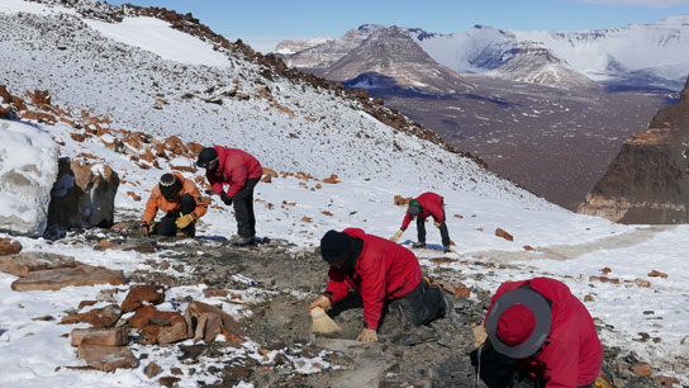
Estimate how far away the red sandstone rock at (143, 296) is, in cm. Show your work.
Edges: (121, 303), (165, 291)
Real span ~ 41.1 cm
Span in the image = sqrt((165 - 121)**2 + (303 - 291)**2) = 46 px
Focal length ~ 540 px
Depth = focal length * real span / span in the image = 540 * 41.1 / 46 = 482.5 cm
